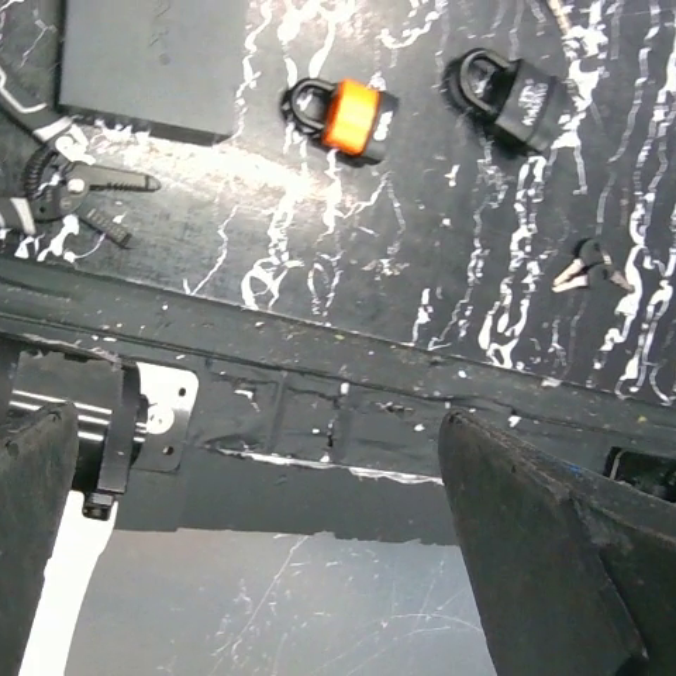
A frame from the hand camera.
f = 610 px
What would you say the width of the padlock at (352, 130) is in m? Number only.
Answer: 0.044
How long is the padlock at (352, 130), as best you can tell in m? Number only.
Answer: 0.071
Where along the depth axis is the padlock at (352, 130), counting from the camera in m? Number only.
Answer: 0.397
